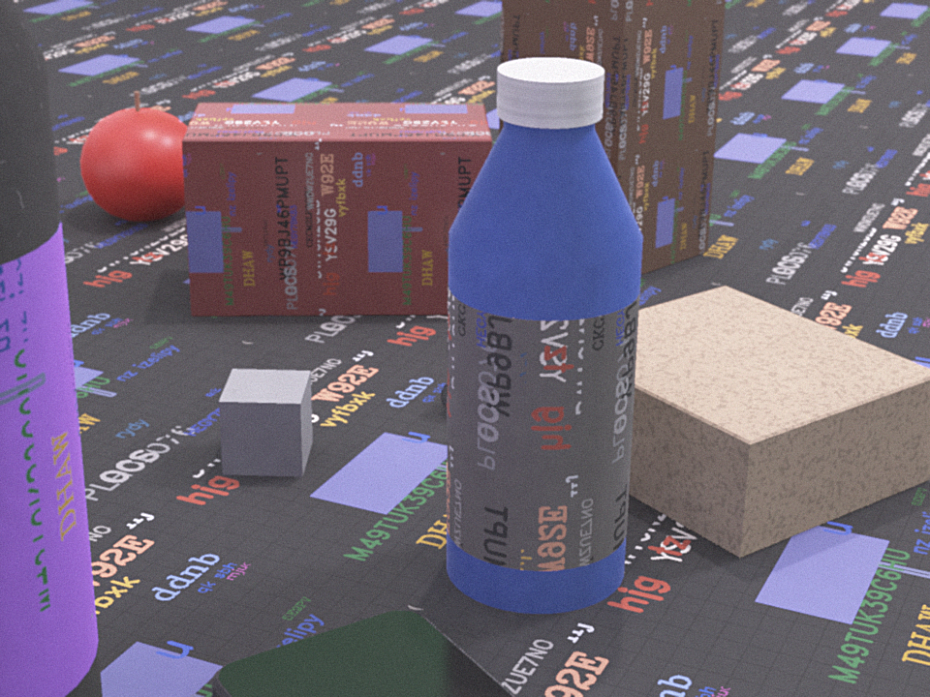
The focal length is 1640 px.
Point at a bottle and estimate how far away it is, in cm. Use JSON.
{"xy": [542, 352], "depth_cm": 46.5}
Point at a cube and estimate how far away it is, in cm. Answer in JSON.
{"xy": [265, 422], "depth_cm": 57.3}
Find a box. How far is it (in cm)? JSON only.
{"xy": [768, 420], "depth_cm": 52.9}
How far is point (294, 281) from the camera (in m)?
0.71
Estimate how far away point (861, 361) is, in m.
0.57
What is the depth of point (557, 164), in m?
0.46
